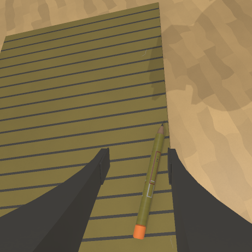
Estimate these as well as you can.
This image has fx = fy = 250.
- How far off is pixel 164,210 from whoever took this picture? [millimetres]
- 189 millimetres or so.
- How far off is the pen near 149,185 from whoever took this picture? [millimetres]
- 193 millimetres or so.
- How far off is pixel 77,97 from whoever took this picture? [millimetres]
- 270 millimetres or so.
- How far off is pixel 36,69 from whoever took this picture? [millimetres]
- 310 millimetres or so.
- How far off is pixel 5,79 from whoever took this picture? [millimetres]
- 319 millimetres or so.
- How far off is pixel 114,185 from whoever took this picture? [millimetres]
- 211 millimetres or so.
